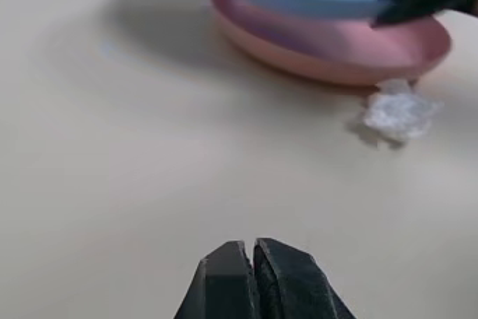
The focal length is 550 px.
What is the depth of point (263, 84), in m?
0.364
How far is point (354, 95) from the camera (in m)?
0.368
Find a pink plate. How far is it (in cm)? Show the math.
Location: (338, 42)
Edges: (219, 27), (442, 60)
Size in the image = √((442 − 219)² + (60 − 27)²) = 225 px
Physical size ≈ 15.3 cm
Distance = focal length × physical size ÷ size in the image = 550 × 15.3 ÷ 225 = 37.4 cm
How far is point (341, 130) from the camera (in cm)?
33.2
